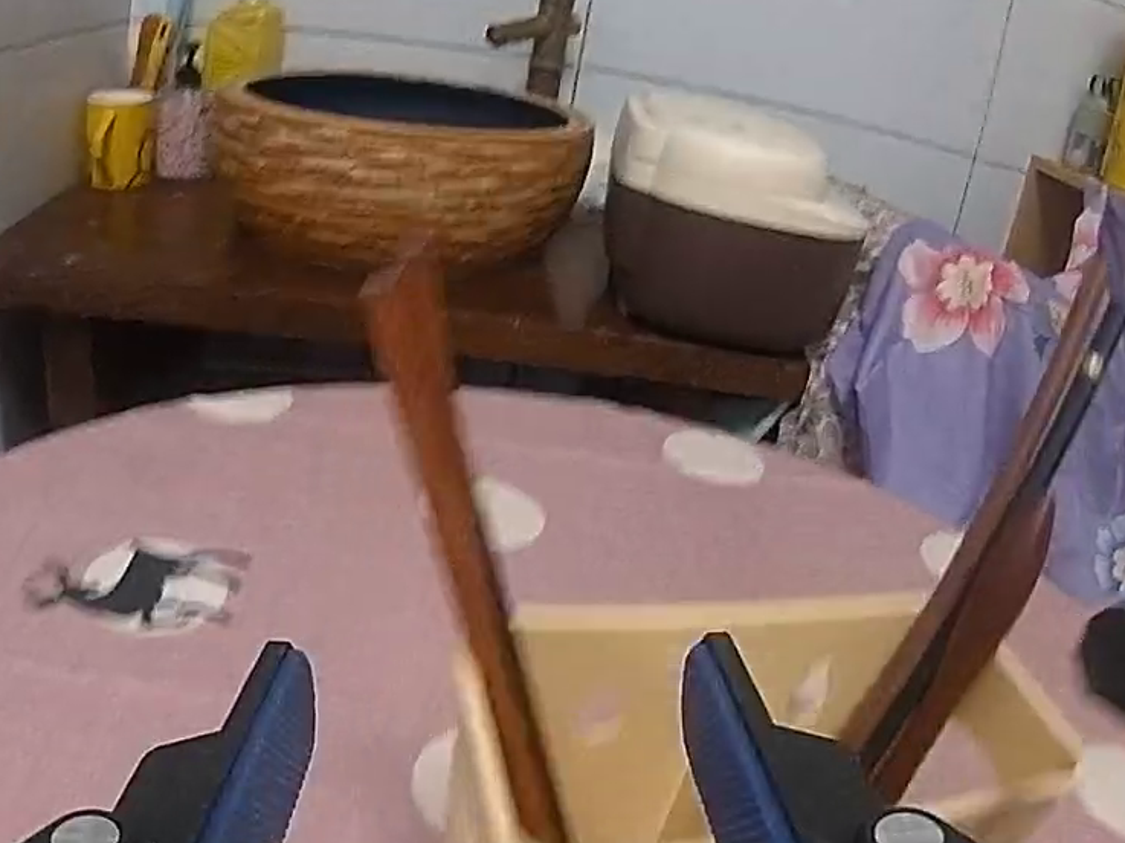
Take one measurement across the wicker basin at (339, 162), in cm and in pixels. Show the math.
True span: about 34.4 cm
Edge pixels: (219, 166), (586, 171)
Span in pixels = sqrt((586 - 219)^2 + (171 - 166)^2) = 367 px
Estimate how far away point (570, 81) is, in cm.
114.8
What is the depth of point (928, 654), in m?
0.22
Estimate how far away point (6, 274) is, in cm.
75.2
